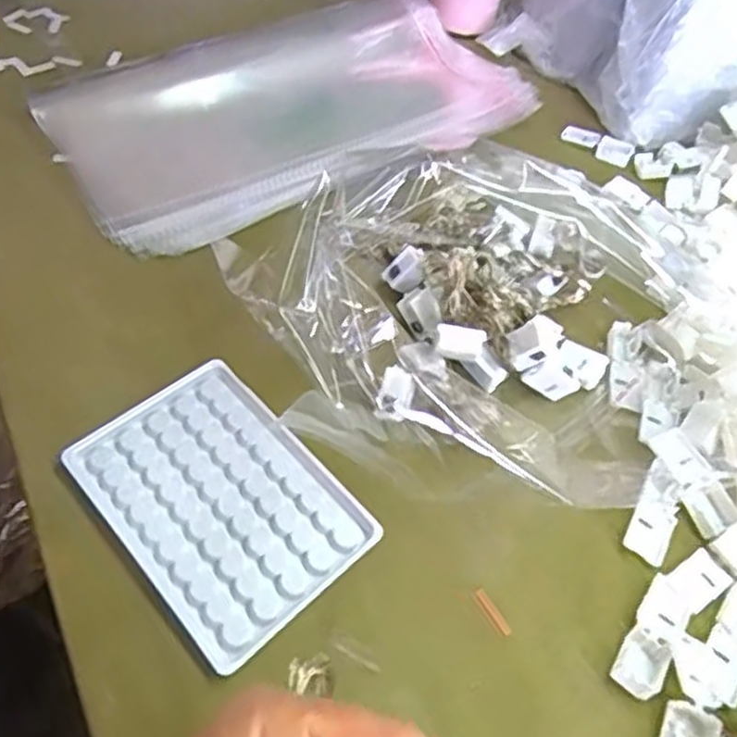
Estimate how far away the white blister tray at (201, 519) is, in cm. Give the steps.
Edges: (145, 399), (304, 609)
Physical span ≈ 12.5 cm
Span in the image = √((304 - 145)² + (609 - 399)²) = 263 px
Focal length ≈ 750 px
Distance from the camera = focal length × physical span / span in the image = 750 × 12.5 / 263 = 35.6 cm
